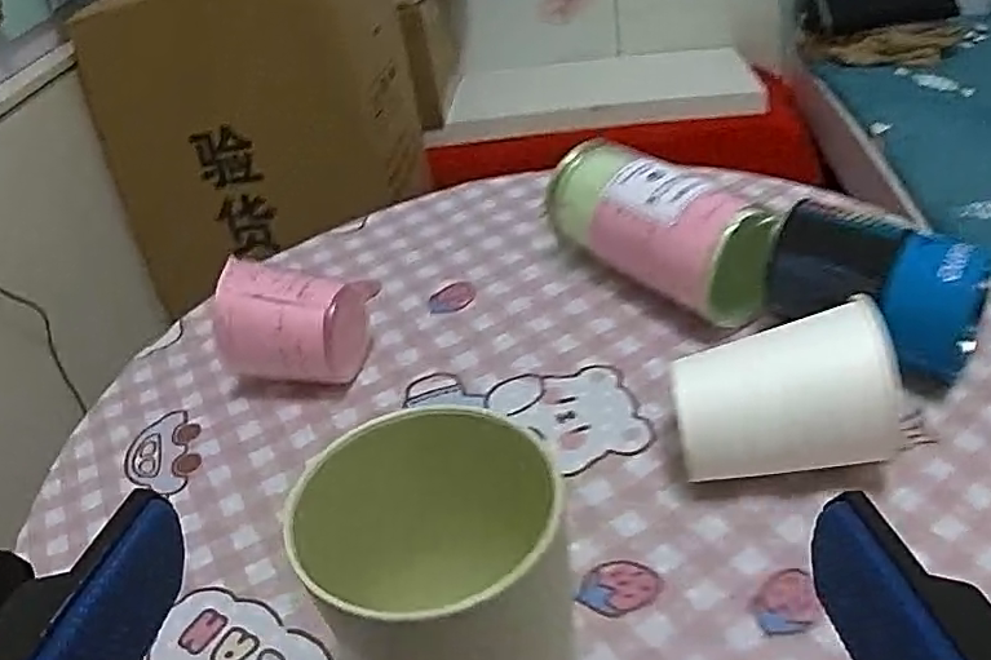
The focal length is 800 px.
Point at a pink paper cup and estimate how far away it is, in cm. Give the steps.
Location: (290, 320)
Edge pixels: (211, 317), (369, 334)
Apparent span = sqrt((369 - 211)^2 + (334 - 317)^2) = 159 px
True span: about 8.7 cm
Distance from the camera = focal length * true span / apparent span = 800 * 8.7 / 159 = 43.8 cm
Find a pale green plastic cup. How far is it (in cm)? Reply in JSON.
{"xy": [448, 574], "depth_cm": 26.4}
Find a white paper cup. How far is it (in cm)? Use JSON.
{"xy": [788, 393], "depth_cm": 29.5}
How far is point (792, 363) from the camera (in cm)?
29.8
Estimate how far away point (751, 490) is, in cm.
32.2
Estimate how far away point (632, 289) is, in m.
0.461
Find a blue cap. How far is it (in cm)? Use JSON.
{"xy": [937, 302], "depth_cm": 32.2}
